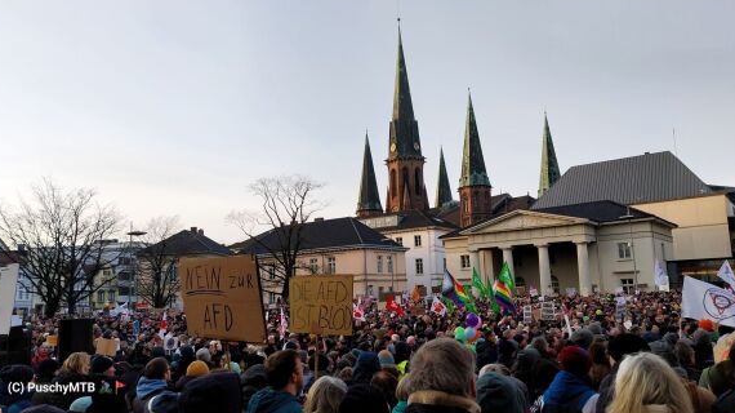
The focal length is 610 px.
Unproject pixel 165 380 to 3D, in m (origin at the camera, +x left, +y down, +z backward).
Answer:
(2.03, 1.74, -6.10)

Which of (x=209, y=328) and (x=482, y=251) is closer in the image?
(x=209, y=328)

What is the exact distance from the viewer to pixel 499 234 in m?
69.8

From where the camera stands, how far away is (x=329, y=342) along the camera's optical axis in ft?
39.9

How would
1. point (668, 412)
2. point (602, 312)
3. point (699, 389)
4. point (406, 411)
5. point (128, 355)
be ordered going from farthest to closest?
point (602, 312) → point (128, 355) → point (699, 389) → point (406, 411) → point (668, 412)

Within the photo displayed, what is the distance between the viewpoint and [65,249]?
5240 centimetres

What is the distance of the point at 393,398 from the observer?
18.8 ft

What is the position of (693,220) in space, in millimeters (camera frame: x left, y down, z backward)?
(-40278, 1681, -75000)

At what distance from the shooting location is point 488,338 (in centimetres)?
1072

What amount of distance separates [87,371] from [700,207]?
8131cm

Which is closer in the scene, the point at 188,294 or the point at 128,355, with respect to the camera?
the point at 188,294

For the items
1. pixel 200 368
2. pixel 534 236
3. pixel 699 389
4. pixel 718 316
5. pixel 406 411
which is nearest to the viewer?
pixel 406 411

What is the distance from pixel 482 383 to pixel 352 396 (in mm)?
760

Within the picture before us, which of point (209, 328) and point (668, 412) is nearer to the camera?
point (668, 412)

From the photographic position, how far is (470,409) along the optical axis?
9.29ft

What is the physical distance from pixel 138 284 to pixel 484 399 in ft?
248

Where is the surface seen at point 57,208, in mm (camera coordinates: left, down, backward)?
(24972, 159, -48811)

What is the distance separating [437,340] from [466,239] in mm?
75697

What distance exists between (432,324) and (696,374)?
11922mm

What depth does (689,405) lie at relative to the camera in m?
2.83

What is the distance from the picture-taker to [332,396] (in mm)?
3807

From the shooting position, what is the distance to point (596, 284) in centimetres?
6593

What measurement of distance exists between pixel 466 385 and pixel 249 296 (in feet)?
12.9
